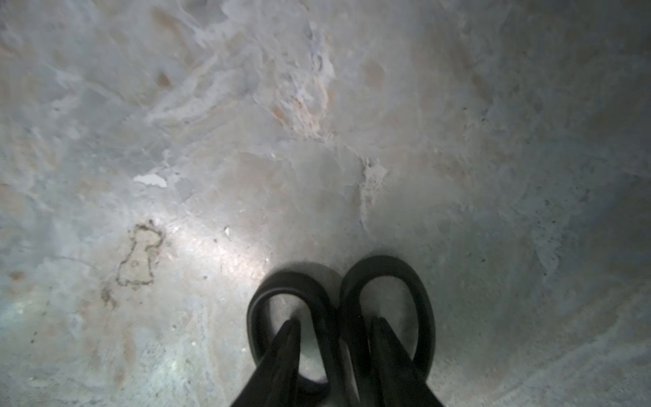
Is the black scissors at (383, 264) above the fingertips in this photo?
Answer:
yes
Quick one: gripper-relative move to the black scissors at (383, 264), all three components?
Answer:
2.0 centimeters to the right, then 2.8 centimeters up, then 0.6 centimeters forward
